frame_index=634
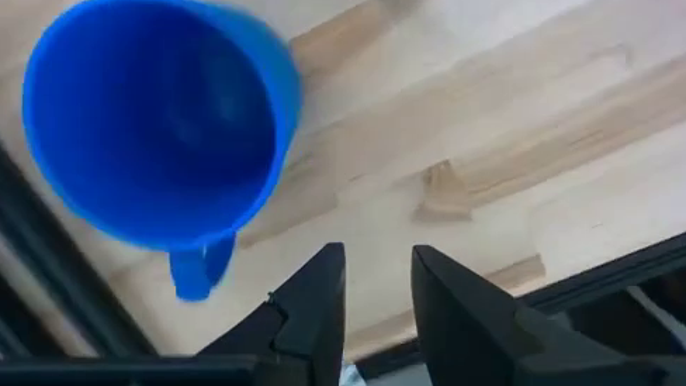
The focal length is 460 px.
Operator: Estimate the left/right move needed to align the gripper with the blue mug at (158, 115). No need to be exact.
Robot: Left 10 centimetres
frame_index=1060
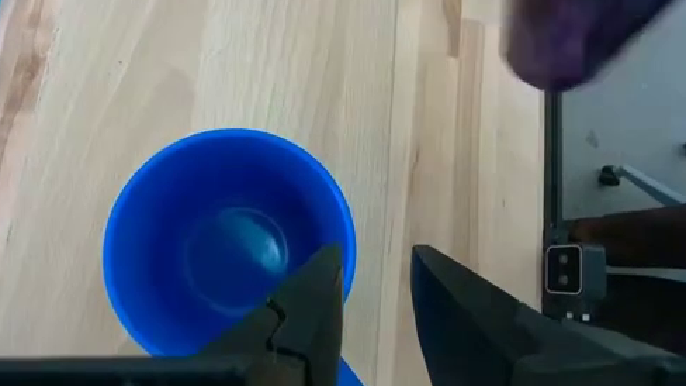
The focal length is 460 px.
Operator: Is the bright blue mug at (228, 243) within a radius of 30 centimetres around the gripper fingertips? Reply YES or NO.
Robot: YES
